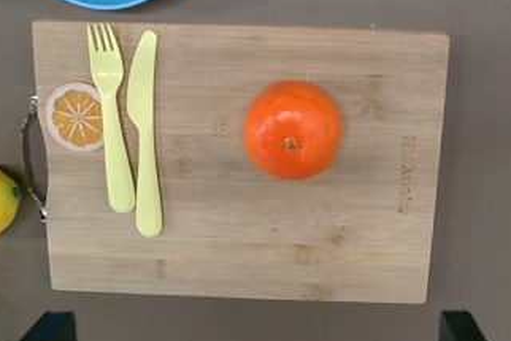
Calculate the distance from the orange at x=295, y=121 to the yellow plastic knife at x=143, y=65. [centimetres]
13.6

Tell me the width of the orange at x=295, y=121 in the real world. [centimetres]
7.2

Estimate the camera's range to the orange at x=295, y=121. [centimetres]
44.3

